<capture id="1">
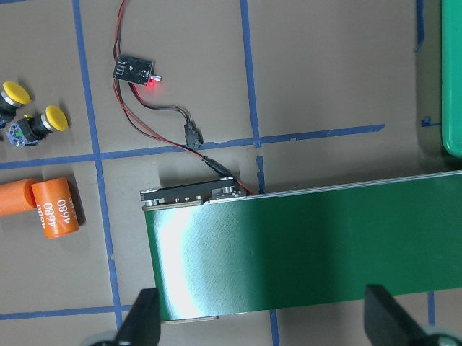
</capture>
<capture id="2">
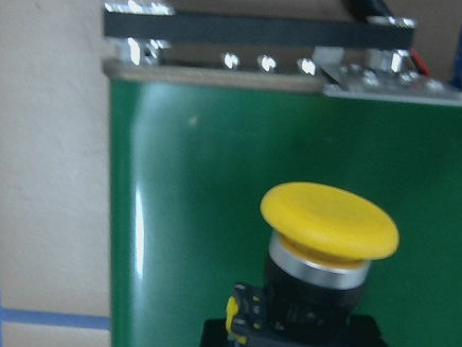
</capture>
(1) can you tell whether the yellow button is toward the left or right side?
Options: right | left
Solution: right
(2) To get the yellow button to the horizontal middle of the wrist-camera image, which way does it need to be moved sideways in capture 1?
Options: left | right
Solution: right
